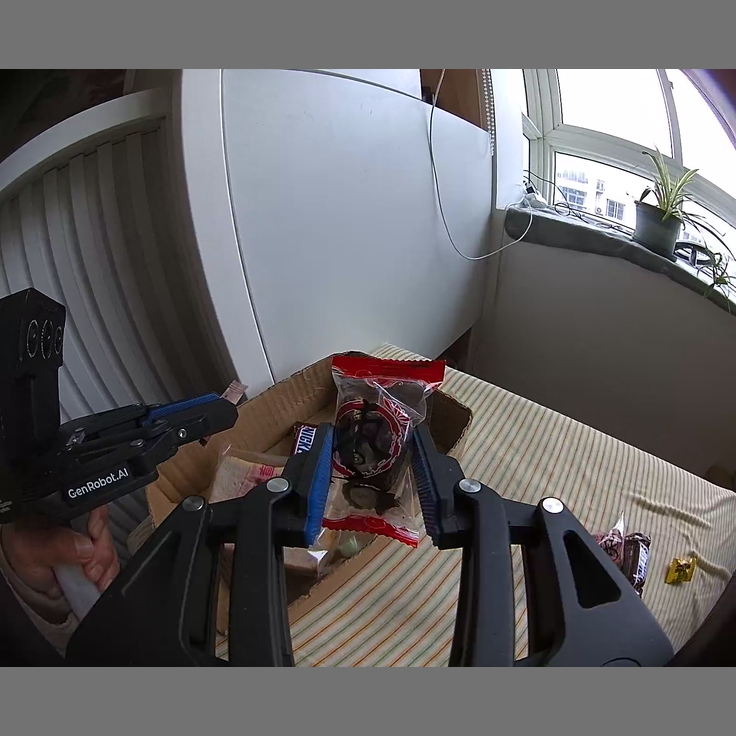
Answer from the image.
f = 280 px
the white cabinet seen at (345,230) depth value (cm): 30.6
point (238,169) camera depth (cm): 18.5
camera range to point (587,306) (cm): 51.3
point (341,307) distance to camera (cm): 35.0
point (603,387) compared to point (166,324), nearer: point (166,324)
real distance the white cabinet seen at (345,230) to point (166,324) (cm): 25.6
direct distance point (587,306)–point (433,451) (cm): 66.3
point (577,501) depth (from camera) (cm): 19.2
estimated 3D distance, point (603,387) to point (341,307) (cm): 68.0
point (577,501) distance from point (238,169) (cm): 43.4
